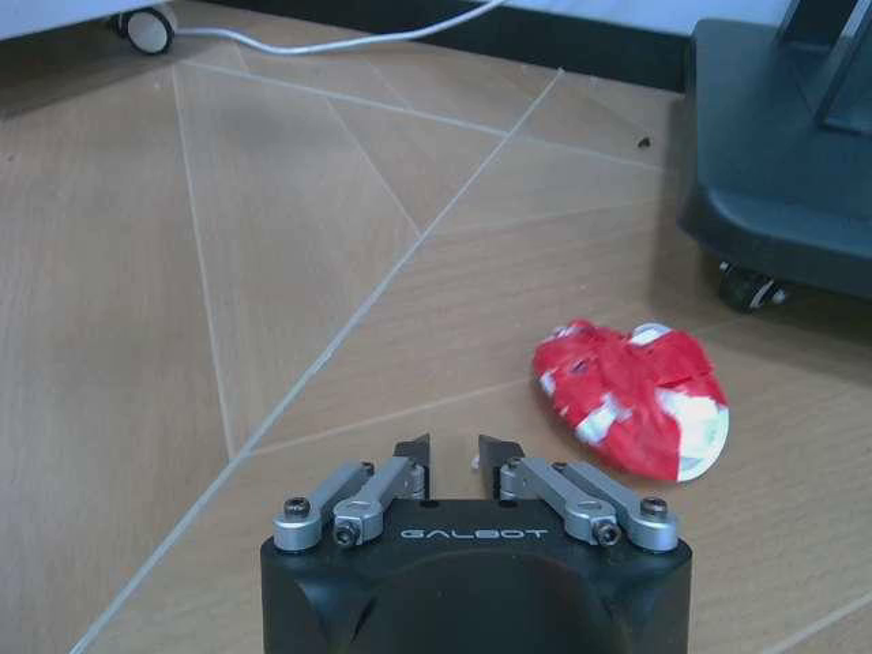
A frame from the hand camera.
The real-world width of the wrapper at pixel (630, 398) is close to 7.7 cm.
The camera is separated from the wrapper at pixel (630, 398) by 22.5 cm.
